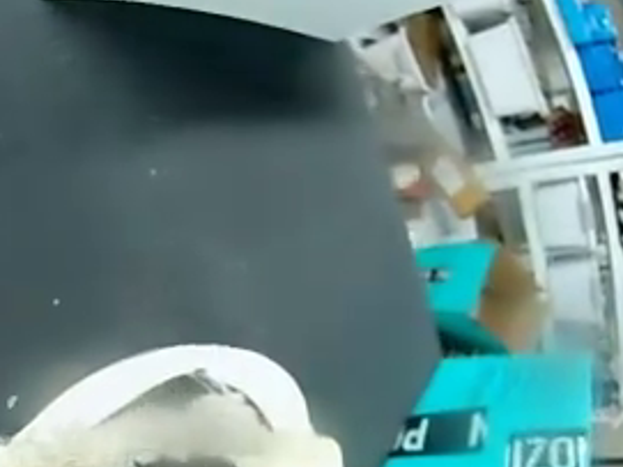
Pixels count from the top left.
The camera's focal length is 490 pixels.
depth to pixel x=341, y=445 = 30.3 centimetres
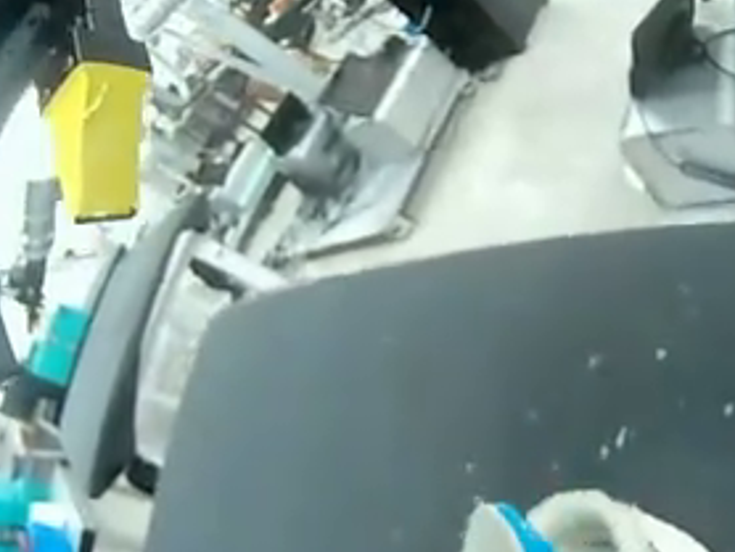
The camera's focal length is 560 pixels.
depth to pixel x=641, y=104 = 89.8 centimetres
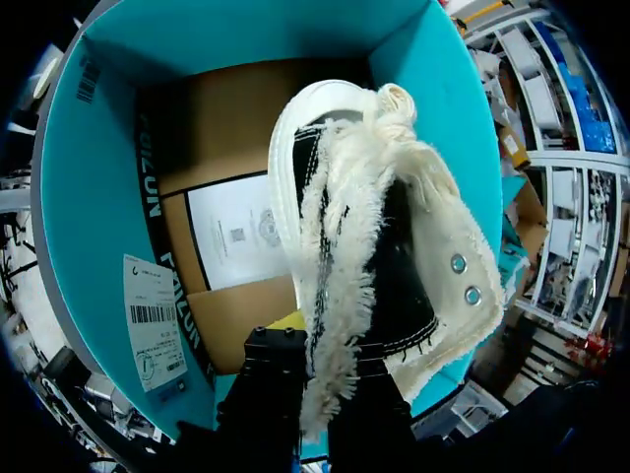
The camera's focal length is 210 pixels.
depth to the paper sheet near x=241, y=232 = 21.3 centimetres
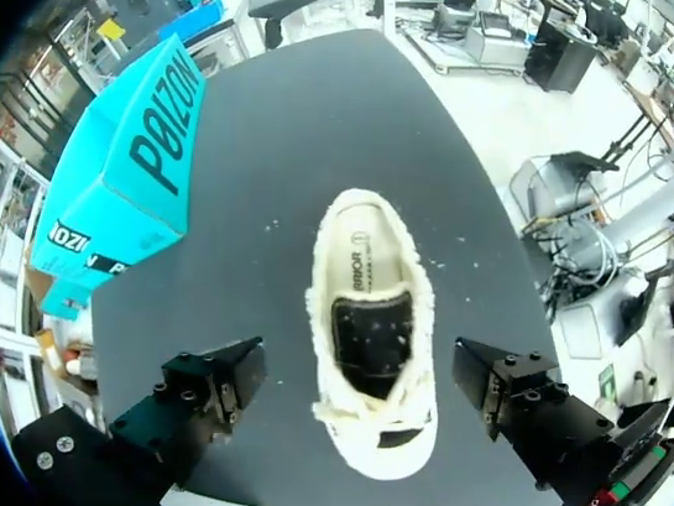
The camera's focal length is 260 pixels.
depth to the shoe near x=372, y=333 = 17.3 centimetres
